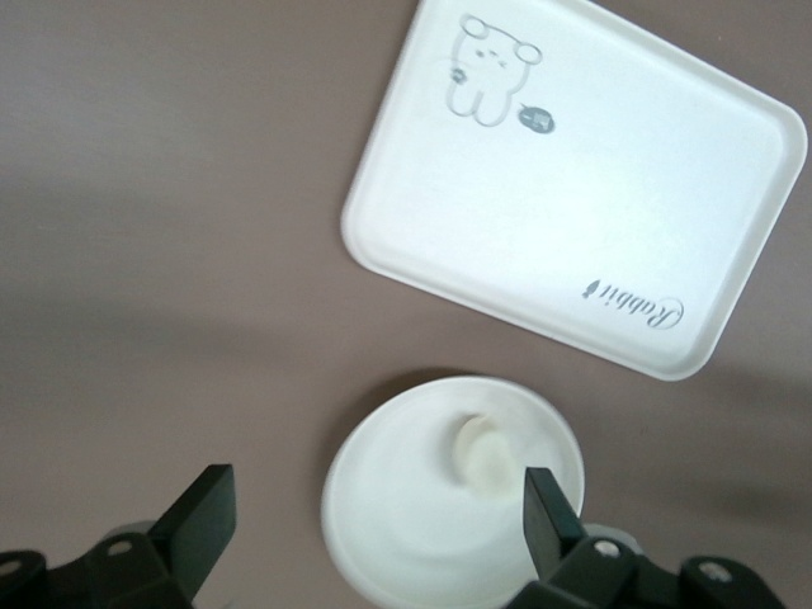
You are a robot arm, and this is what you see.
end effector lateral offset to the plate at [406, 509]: Right 7 millimeters.
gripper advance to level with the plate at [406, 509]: 208 millimeters.
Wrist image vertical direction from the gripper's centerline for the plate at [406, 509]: Down.
